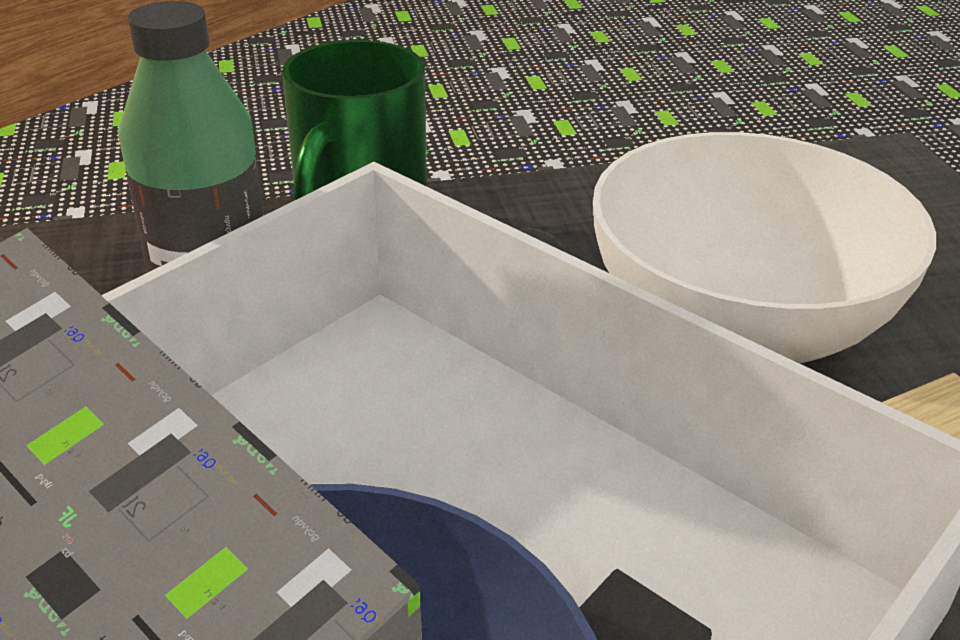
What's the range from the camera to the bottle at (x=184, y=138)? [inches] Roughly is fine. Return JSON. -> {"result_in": 17}
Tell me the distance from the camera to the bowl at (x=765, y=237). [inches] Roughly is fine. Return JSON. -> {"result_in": 22}
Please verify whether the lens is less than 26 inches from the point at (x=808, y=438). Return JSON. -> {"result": true}
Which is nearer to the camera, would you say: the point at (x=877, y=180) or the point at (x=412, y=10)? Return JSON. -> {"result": "point at (x=877, y=180)"}
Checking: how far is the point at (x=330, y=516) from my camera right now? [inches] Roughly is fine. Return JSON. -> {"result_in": 9}
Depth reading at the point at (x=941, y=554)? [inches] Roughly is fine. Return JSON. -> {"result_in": 12}
